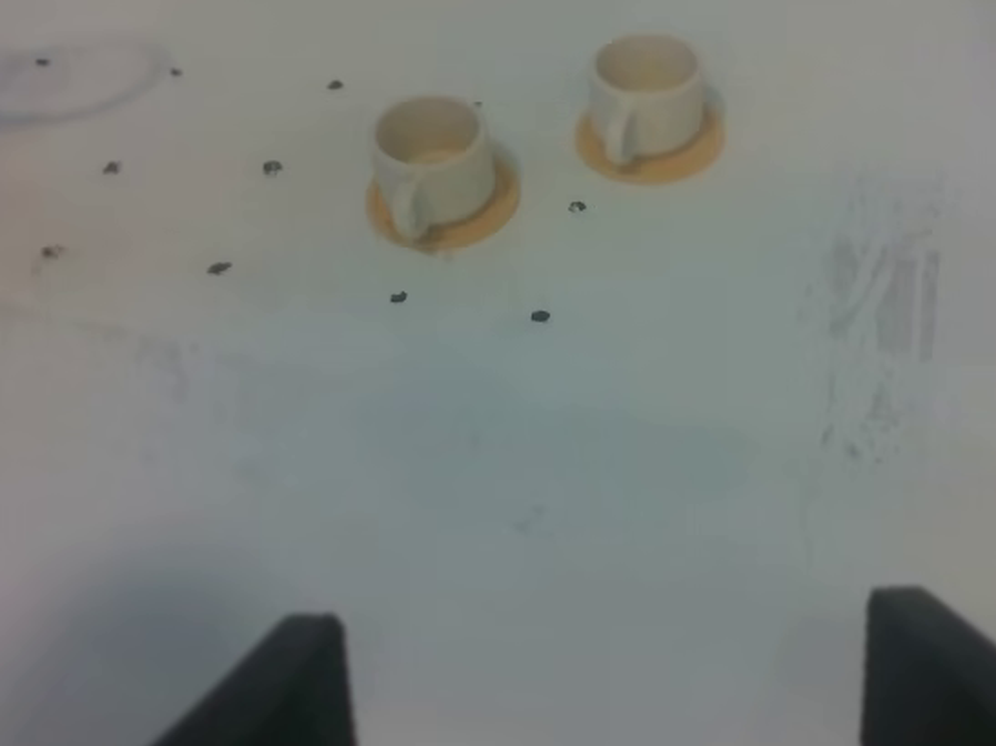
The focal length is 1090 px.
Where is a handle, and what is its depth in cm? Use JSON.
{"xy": [405, 217], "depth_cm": 50.2}
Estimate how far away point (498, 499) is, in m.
0.421
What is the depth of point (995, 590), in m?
0.379
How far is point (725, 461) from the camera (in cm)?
42.4
